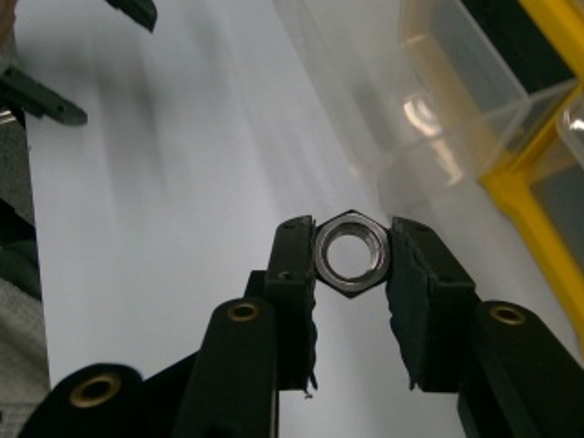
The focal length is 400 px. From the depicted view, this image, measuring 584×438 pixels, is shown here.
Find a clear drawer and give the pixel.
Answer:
(437, 110)

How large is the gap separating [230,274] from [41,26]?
29.4 cm

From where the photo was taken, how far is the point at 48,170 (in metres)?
0.31

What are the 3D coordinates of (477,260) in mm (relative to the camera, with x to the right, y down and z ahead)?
(116, 26, 241)

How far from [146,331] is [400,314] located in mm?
208

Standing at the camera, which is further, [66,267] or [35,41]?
[35,41]

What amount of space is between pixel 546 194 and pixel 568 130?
68mm

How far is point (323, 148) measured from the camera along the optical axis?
28.2 centimetres

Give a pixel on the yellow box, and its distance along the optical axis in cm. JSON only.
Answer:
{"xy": [517, 194], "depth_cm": 23.2}

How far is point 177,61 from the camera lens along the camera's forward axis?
1.072 feet

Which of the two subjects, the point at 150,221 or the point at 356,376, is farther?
the point at 150,221

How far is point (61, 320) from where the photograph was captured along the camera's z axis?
264 mm

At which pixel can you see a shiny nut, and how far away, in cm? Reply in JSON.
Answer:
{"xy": [349, 252], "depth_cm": 25.3}

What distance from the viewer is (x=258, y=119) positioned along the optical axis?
29.8 centimetres

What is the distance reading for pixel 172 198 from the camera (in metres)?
0.28

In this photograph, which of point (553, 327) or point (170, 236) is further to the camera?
point (170, 236)

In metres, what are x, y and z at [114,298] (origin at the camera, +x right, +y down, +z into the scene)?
(-0.116, 0.052, 0.265)

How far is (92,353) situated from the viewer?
0.834 feet

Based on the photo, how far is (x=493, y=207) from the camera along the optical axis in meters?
0.25

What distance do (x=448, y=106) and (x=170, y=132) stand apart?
0.20m
